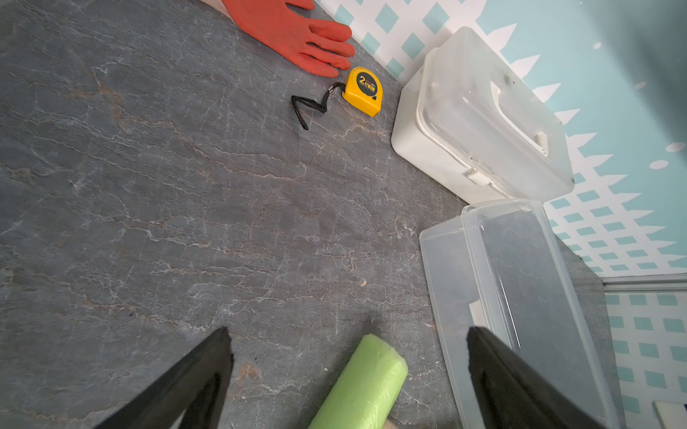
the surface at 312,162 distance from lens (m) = 0.296
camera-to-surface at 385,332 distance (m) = 0.282
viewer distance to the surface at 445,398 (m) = 0.299
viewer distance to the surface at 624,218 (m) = 0.531
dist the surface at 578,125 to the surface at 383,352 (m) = 0.499
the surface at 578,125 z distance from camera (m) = 0.424
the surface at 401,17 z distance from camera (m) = 0.392
